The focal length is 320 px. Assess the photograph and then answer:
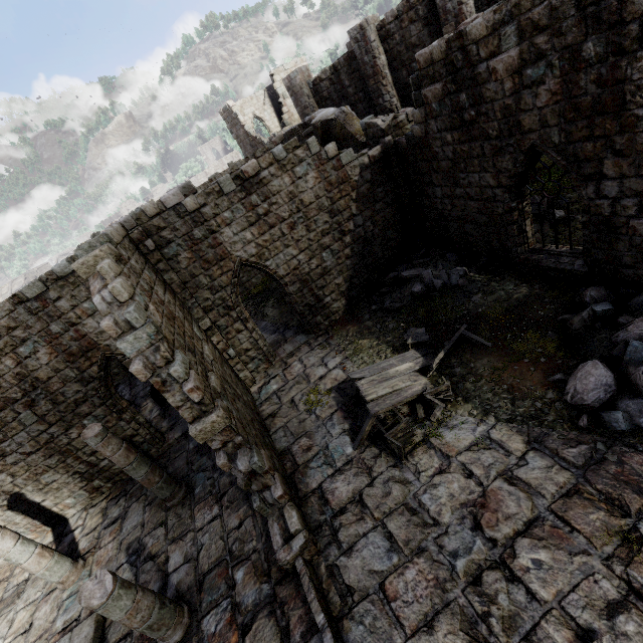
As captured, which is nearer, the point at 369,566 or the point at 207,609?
the point at 369,566

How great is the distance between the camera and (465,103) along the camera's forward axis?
26.4 ft

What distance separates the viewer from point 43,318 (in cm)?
938

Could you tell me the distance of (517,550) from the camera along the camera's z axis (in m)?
5.20

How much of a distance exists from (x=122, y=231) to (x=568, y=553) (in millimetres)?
11420

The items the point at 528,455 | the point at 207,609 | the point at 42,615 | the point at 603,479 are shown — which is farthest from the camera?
the point at 42,615

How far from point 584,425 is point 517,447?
1210mm

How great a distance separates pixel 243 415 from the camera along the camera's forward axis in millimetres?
8438

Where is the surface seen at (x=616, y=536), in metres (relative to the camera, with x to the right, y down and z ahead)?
(4.40, 3.20, 4.80)

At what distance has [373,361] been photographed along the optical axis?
1035 centimetres

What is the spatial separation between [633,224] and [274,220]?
9.17 meters

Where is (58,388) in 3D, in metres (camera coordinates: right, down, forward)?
(-8.27, 2.10, 10.12)

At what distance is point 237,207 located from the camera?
10375 millimetres

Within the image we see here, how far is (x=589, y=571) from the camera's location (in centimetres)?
465

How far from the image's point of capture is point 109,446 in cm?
827

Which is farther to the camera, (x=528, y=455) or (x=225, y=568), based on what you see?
(x=225, y=568)

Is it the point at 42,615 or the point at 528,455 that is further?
the point at 42,615

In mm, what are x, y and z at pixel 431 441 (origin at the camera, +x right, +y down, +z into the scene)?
(2518, 2748, 7359)

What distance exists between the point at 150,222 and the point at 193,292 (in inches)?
95.7

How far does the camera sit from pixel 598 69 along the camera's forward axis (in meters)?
5.58

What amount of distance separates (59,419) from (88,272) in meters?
6.74

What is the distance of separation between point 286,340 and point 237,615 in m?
9.04

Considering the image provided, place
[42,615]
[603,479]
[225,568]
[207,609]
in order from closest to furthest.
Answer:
[603,479] → [207,609] → [225,568] → [42,615]
